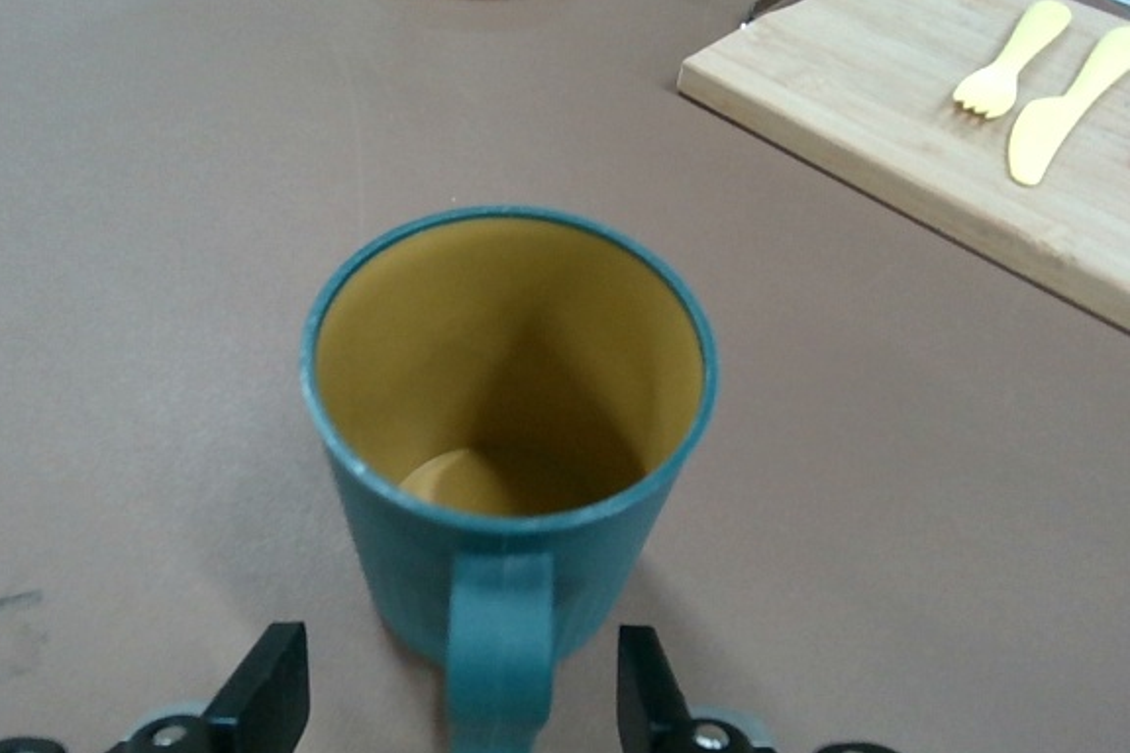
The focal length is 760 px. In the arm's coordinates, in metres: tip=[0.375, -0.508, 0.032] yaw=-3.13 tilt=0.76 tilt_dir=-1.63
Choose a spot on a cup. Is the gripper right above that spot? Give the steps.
Cup: pixel (509, 365)
Spot straight below the gripper: (460, 686)
Offset right in the image ~ 0.011 m
Offset up in the image ~ 0.086 m
Image right, in the arm's axes = (cos(yaw), sin(yaw)) = (cos(-3.13), sin(-3.13)) = (-1.000, -0.012)
Image up, in the arm's axes = (-sin(yaw), cos(yaw)) = (0.012, -1.000)
Move = offset right * image right + offset up * image up = 0.011 * (-1.000, -0.012) + 0.086 * (0.012, -1.000) = (-0.010, -0.086) m
Goal = tip + move = (0.375, -0.508) + (-0.010, -0.086) = (0.365, -0.594) m
Distance to move = sqrt((-0.010)**2 + (-0.086)**2) = 0.087 m
Lined up (within 0.02 m)? 0.087 >= 0.02, so no
